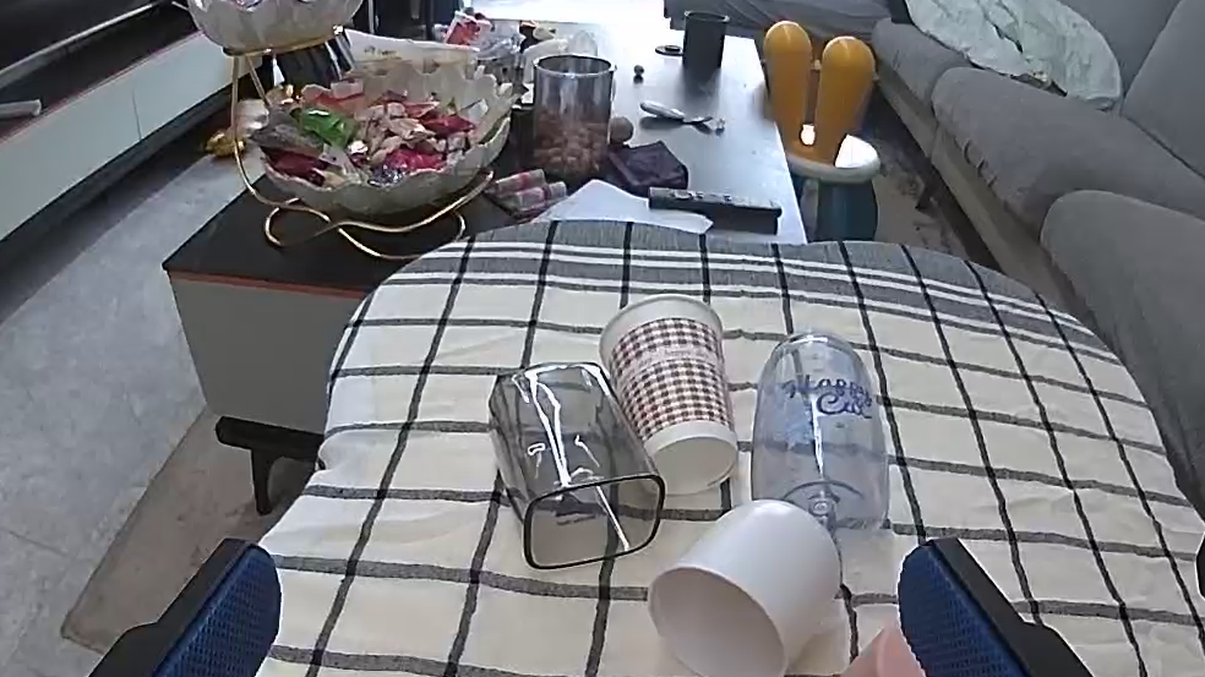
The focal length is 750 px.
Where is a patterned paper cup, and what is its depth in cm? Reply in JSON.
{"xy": [661, 354], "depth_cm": 40.4}
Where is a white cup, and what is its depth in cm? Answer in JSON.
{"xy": [736, 609], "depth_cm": 27.9}
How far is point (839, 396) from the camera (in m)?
0.367
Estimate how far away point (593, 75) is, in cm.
87.8
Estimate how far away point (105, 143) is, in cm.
156.9
